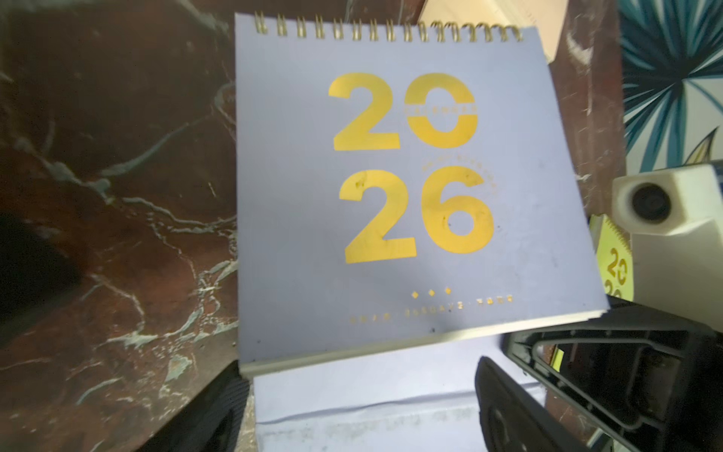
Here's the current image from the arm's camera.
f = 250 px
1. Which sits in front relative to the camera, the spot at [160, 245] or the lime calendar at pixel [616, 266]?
spot at [160, 245]
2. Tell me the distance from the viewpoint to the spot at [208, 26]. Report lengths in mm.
143
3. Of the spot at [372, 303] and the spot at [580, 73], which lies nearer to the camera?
spot at [372, 303]
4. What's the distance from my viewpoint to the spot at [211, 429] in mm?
73
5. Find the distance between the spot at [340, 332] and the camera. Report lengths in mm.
84
